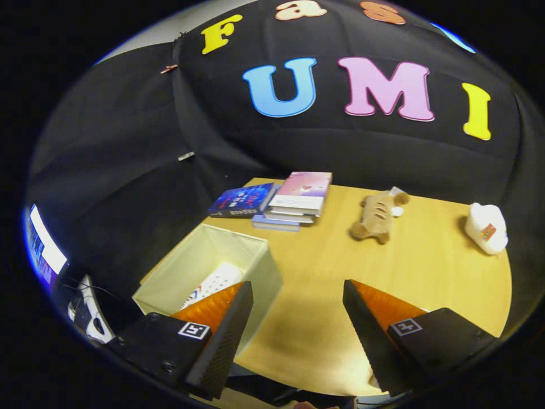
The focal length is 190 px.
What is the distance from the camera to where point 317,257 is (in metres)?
0.452

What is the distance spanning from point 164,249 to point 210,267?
640 mm

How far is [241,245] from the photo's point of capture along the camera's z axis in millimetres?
372

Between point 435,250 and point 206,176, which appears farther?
point 206,176

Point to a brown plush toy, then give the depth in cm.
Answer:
(378,215), 44.4 cm

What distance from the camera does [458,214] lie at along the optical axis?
396mm

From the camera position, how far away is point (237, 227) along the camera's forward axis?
0.643 meters

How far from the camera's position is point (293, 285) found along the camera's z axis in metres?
0.398

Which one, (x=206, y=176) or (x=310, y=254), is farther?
(x=206, y=176)

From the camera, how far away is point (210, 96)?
0.807 metres

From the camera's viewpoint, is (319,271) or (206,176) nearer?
(319,271)

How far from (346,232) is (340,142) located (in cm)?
42.7

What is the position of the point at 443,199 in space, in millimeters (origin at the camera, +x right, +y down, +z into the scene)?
(728, -35, 552)

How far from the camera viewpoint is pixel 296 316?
1.074 ft

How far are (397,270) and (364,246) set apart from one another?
0.117 m

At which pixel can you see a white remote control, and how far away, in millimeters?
[214, 281], 439 millimeters

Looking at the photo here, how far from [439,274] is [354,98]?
703 millimetres

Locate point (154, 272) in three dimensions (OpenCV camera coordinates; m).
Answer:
(-0.265, 0.162, 0.322)

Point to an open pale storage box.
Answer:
(265, 267)

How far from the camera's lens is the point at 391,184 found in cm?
66.4
